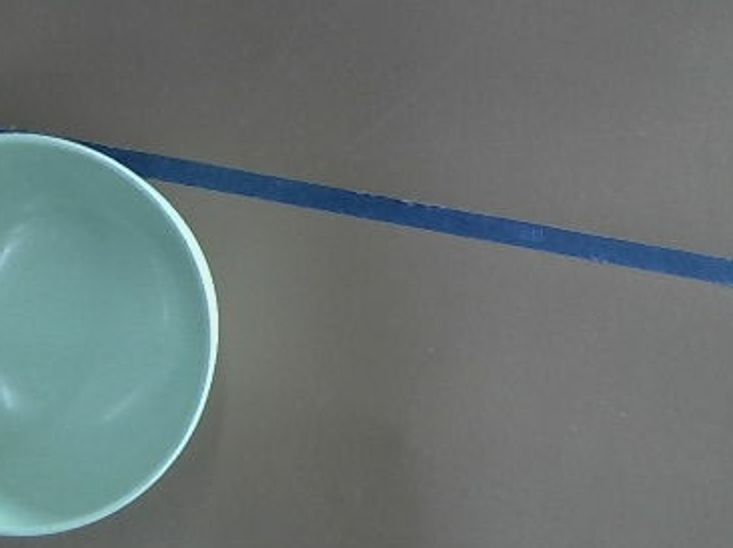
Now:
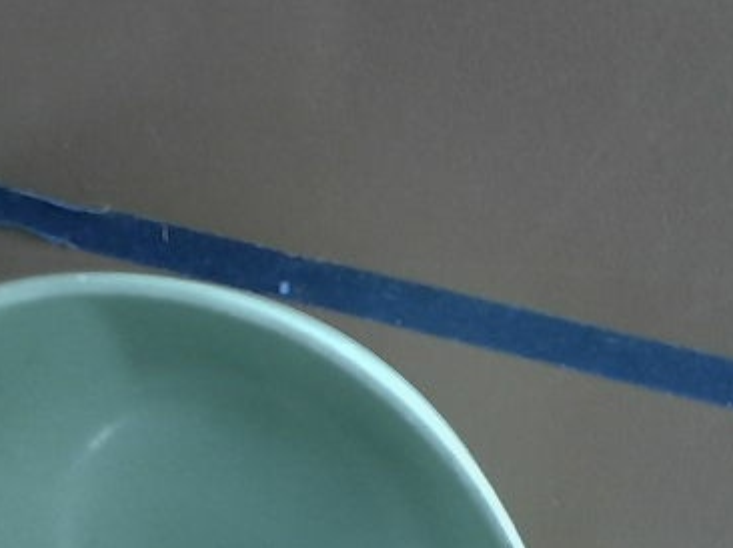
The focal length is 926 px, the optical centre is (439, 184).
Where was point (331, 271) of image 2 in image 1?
[132, 154]
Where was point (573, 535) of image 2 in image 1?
[265, 285]
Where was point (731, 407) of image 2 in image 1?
[340, 213]
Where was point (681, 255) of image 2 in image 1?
[310, 136]
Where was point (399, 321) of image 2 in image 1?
[169, 178]
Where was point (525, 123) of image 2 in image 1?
[228, 72]
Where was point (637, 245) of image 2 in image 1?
[288, 132]
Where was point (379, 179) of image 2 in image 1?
[155, 105]
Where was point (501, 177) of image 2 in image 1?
[217, 101]
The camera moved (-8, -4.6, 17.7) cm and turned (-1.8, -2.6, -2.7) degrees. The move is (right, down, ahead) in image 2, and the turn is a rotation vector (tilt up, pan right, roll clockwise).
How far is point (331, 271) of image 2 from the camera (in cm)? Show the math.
Same point in image 1: (132, 154)
Lens distortion: small
Corrected for the turn = (132, 154) rotated by (1.8, 2.6, 2.7) degrees = (180, 112)
Shift in y = 112 − 271 = -159 px
Pixels from centre = 112 − 184 = -72 px
Depth = (focal length × move down − pixels from centre × move ahead) ÷ shift = (926 × (-4.6) − (-72) × 17.7) ÷ (-159) = (-4259.6 − (-1274.4)) ÷ (-159) = -2985.2 ÷ (-159) = 18.8 cm
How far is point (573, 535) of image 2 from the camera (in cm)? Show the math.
Same point in image 1: (265, 285)
Lens distortion: small
Corrected for the turn = (265, 285) rotated by (1.8, 2.6, 2.7) degrees = (305, 248)
Shift in y = 248 − 535 = -287 px
Pixels from centre = 248 − 184 = 64 px
Depth = (focal length × move down − pixels from centre × move ahead) ÷ shift = (926 × (-4.6) − 64 × 17.7) ÷ (-287) = (-4259.6 − 1132.8) ÷ (-287) = -5392.4 ÷ (-287) = 18.8 cm
